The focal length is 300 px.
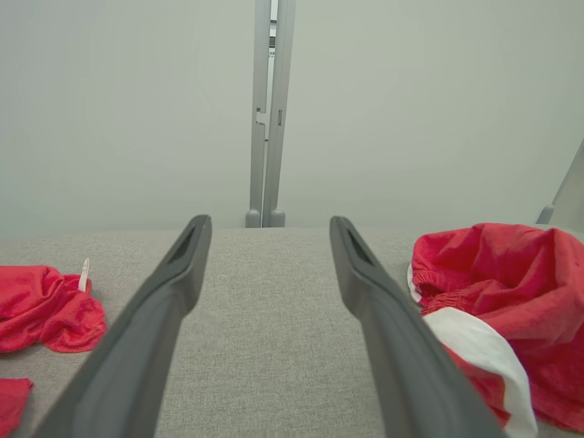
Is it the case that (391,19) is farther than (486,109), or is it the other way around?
(486,109)

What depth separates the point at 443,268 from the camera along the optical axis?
0.36 metres

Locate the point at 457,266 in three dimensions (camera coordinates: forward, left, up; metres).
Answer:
(0.346, -0.181, -0.052)

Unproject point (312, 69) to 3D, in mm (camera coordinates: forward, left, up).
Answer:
(666, -46, 339)

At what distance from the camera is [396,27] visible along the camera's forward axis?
66.4 centimetres

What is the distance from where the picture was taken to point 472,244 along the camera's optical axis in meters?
0.33

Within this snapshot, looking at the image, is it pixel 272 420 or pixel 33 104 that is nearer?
pixel 272 420

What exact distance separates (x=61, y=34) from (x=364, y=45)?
63.3 centimetres

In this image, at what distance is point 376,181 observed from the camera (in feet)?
2.78

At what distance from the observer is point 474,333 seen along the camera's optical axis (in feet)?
0.64

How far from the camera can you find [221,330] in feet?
0.93

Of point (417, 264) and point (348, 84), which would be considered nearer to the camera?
point (417, 264)

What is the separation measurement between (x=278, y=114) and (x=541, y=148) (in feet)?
2.60

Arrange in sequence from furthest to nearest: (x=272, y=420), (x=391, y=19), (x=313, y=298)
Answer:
(x=391, y=19), (x=313, y=298), (x=272, y=420)

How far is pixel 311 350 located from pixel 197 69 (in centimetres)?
59.7

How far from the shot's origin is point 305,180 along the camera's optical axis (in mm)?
797

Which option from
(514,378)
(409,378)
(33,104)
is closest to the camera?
(409,378)

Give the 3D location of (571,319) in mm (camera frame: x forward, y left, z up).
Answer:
(193, -171, -61)

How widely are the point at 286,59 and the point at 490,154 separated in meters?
0.64

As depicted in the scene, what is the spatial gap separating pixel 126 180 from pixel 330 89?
0.54 metres

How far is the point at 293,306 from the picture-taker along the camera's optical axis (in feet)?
1.04

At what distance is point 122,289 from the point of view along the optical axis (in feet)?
1.02

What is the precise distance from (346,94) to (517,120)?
509mm
